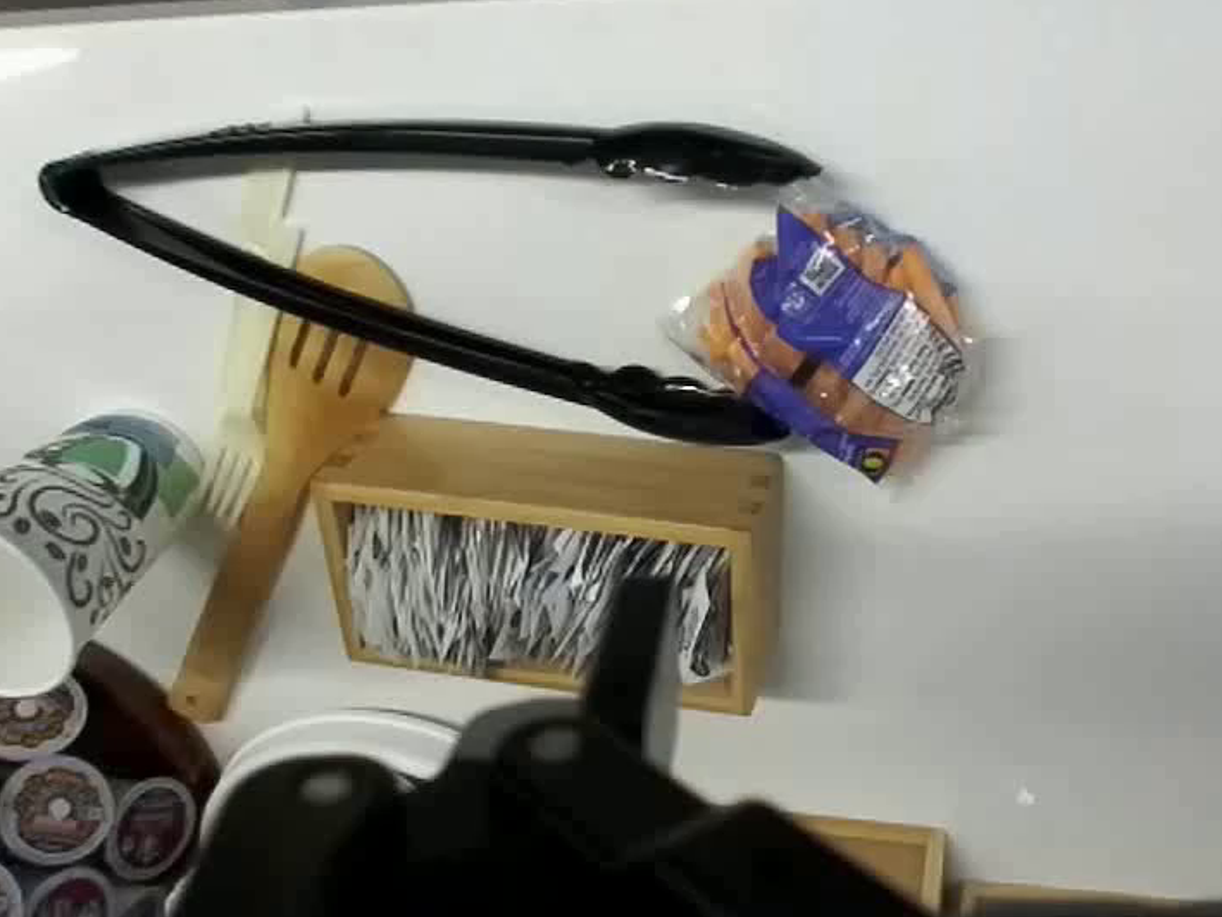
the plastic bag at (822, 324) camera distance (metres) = 0.44
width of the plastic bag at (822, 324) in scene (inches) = 4
